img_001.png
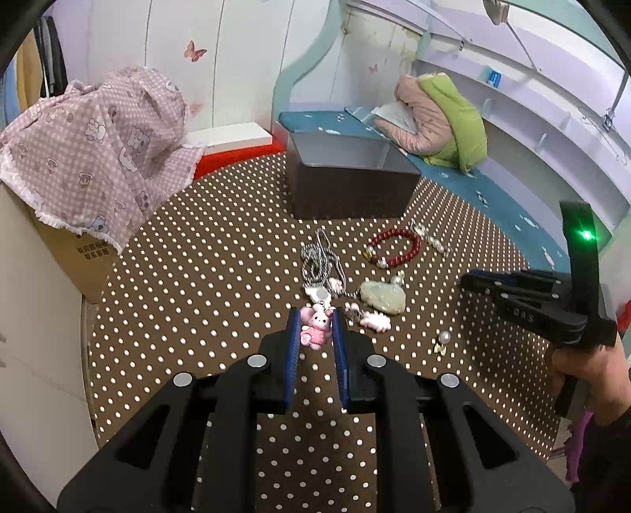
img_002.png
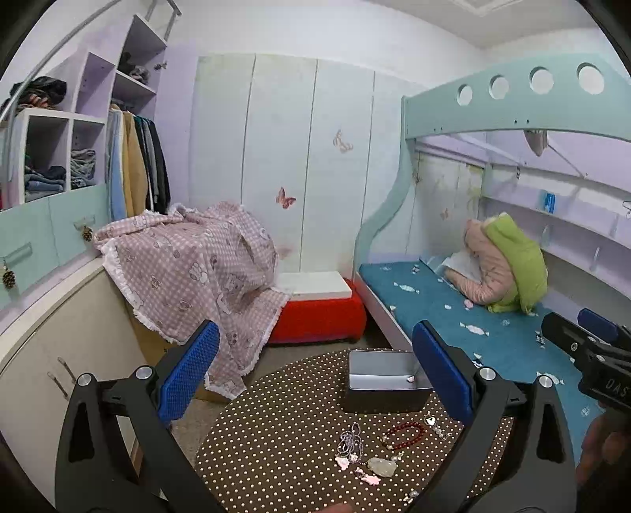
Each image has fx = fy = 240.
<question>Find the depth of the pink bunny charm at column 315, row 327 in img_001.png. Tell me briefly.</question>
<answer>I'd estimate 11.9 cm.</answer>
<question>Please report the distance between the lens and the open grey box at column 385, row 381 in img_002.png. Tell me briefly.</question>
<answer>It's roughly 40.5 cm from the lens.</answer>
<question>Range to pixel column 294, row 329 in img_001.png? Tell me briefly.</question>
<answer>The camera is 9.6 cm from pixel column 294, row 329 in img_001.png.</answer>
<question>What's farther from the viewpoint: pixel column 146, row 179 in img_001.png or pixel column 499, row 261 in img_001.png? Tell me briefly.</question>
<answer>Pixel column 146, row 179 in img_001.png is the farther one.</answer>
